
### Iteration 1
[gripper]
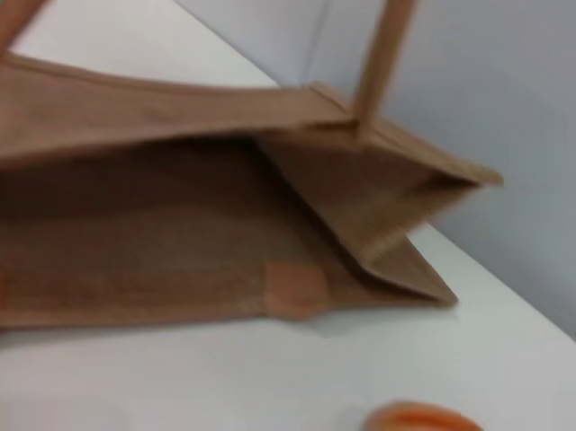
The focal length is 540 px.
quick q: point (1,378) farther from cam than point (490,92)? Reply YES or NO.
NO
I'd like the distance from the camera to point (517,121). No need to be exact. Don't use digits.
thirty-eight centimetres
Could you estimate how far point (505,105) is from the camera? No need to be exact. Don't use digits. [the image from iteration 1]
thirty-nine centimetres

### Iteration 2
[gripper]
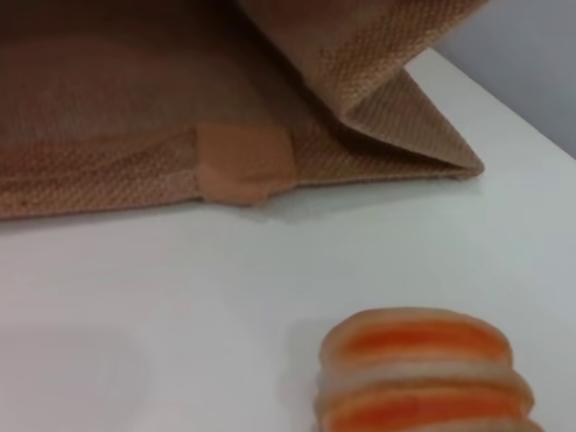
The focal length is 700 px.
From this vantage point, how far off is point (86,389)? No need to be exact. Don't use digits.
twenty-four centimetres
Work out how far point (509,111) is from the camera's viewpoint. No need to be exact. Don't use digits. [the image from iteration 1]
thirty-eight centimetres
